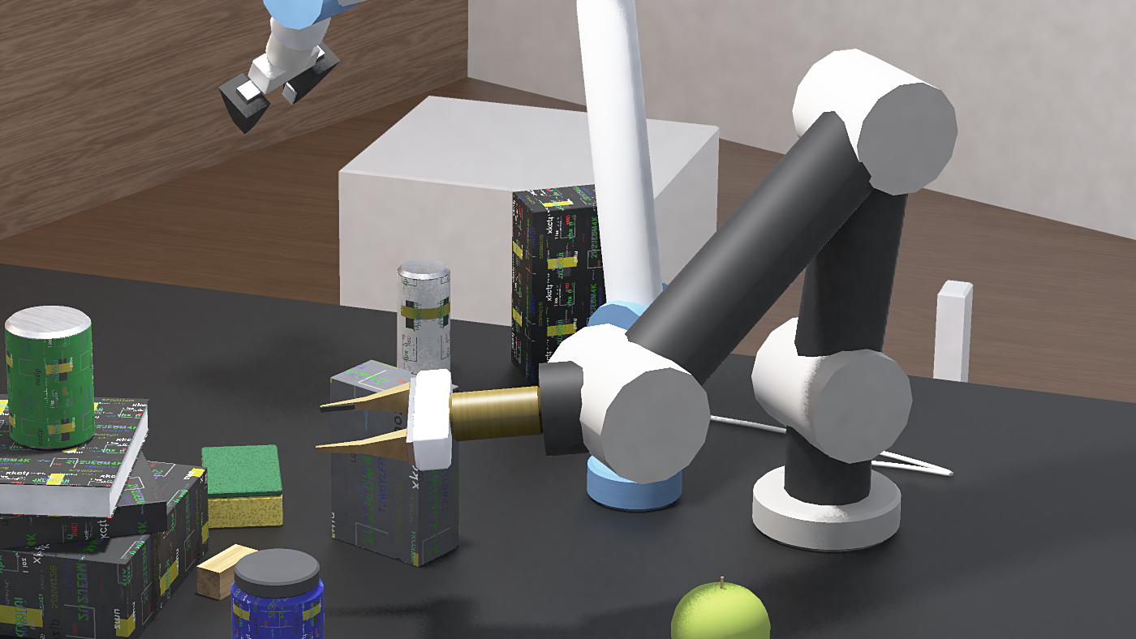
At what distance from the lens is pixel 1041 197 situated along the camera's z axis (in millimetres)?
6456

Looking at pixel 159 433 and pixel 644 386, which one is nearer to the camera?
pixel 644 386

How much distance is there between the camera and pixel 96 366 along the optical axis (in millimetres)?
3699

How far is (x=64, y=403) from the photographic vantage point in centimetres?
311.3

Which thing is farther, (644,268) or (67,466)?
(644,268)

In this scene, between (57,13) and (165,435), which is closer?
(165,435)

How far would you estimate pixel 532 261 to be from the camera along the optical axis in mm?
3620

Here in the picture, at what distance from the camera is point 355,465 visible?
3.263 m

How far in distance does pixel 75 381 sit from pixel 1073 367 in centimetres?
293.4

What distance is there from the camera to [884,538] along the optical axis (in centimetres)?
330.8

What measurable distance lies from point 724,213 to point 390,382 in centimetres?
326.0

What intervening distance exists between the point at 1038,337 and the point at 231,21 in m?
1.668

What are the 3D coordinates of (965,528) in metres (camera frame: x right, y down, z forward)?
(0.367, 0.193, 3.346)

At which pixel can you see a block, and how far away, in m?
(220,572), 3.172 m

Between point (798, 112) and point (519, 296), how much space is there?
524 millimetres

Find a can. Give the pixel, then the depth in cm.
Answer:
(423, 315), 359.0 cm

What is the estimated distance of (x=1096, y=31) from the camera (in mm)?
6290

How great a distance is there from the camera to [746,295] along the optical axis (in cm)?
309.3

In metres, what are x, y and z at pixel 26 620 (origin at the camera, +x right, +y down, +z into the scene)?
(-0.464, 0.258, 3.098)
